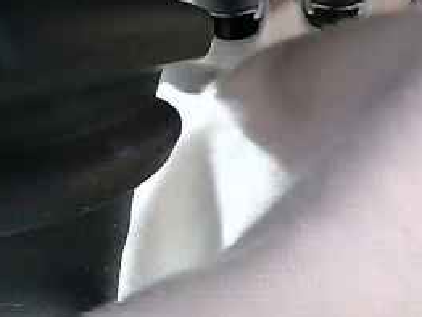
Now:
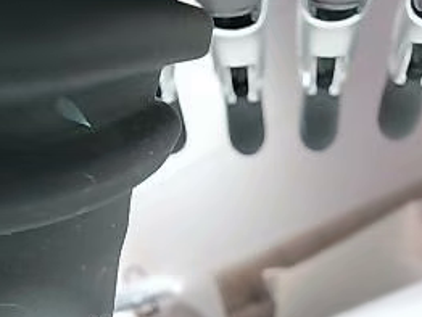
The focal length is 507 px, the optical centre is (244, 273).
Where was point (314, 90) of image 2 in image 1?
moved
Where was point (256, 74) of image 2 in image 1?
moved
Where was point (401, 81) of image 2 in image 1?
moved
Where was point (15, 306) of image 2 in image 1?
on the gripper
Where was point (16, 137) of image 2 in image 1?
on the gripper
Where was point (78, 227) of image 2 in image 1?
on the gripper
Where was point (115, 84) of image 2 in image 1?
on the gripper
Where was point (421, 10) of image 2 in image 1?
on the gripper
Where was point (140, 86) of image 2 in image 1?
on the gripper
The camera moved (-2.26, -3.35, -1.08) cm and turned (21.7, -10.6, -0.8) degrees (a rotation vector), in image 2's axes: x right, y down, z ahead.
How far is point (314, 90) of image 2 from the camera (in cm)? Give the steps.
Match in image 1: it moved, so can't triangulate
Estimated depth ≈ 16.0 cm
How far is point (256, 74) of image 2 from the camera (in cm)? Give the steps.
Match in image 1: it moved, so can't triangulate
Estimated depth ≈ 15.3 cm
